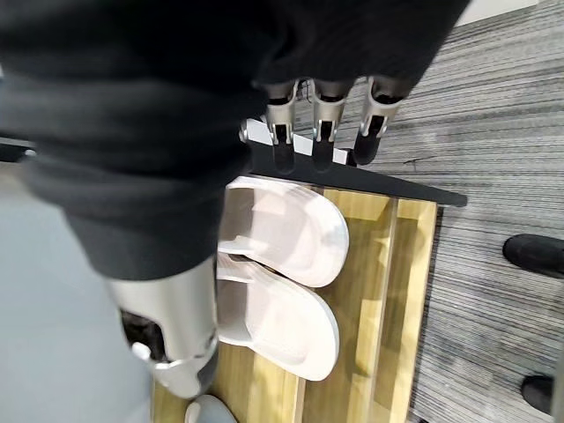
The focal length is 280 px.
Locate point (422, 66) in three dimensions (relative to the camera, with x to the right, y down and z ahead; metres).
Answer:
(0.041, -0.042, 0.073)

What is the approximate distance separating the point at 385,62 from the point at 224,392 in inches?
18.39

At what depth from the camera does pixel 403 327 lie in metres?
0.566

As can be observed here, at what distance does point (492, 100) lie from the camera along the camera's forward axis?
1.756 feet

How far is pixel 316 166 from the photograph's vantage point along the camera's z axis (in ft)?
0.580

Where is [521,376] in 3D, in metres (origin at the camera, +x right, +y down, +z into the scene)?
(0.469, 0.280, 0.507)

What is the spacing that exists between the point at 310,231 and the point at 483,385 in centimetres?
57.2

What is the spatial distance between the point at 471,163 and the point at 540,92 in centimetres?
15.4

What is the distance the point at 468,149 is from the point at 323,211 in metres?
0.489

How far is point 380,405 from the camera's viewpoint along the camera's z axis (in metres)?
0.593

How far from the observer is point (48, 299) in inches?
12.34

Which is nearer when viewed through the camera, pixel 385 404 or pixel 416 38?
pixel 416 38

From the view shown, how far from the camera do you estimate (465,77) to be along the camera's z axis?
564 mm

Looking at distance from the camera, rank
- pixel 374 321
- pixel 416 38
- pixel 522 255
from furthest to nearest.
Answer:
pixel 522 255
pixel 374 321
pixel 416 38

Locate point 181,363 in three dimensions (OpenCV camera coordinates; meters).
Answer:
(-0.022, 0.034, 0.069)

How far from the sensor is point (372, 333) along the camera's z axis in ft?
1.383

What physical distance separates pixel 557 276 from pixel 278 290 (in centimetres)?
50.8

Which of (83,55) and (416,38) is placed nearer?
(83,55)

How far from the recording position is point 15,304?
0.294 meters

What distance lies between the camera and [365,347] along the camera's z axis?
0.430 metres

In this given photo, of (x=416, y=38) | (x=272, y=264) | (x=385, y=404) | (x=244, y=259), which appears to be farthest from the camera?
(x=385, y=404)

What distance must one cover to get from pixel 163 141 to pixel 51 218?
0.343 meters

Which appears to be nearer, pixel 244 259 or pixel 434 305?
pixel 244 259
